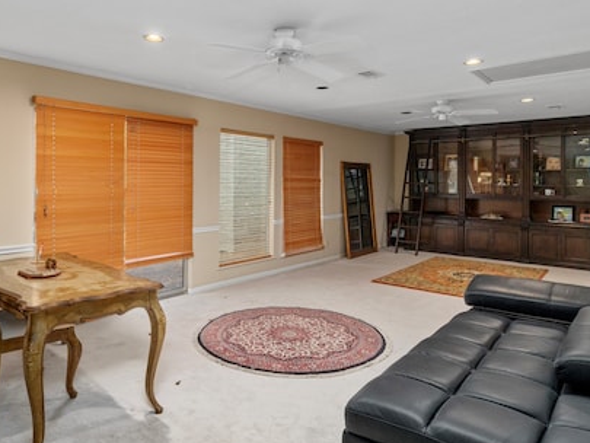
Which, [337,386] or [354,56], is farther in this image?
[354,56]

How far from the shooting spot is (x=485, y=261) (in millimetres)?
7728

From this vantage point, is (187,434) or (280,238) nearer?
(187,434)

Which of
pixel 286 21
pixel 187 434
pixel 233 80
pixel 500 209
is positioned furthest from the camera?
pixel 500 209

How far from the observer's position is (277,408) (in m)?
2.64

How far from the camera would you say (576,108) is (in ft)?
21.1

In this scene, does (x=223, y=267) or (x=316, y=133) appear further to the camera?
(x=316, y=133)

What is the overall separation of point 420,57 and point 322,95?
1598 millimetres

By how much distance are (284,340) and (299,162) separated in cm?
341

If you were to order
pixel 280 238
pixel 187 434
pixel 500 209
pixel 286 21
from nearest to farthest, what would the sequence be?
pixel 187 434
pixel 286 21
pixel 280 238
pixel 500 209

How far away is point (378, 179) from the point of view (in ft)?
28.6

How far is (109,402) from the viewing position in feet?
8.39

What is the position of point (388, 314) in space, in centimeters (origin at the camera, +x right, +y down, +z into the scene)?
(89, 90, 457)

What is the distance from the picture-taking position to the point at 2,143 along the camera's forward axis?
10.8 ft

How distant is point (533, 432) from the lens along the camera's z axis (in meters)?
1.73

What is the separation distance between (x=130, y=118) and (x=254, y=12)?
6.97 ft

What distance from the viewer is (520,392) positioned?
201cm

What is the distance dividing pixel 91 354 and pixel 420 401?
2.44m

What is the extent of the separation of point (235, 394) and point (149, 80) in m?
3.13

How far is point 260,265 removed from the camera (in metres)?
6.03

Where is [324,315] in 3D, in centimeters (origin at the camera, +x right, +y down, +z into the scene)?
(26, 89, 440)

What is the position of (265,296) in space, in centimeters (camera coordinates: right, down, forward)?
(-35, 84, 505)

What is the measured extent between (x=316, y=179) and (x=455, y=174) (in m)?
2.96
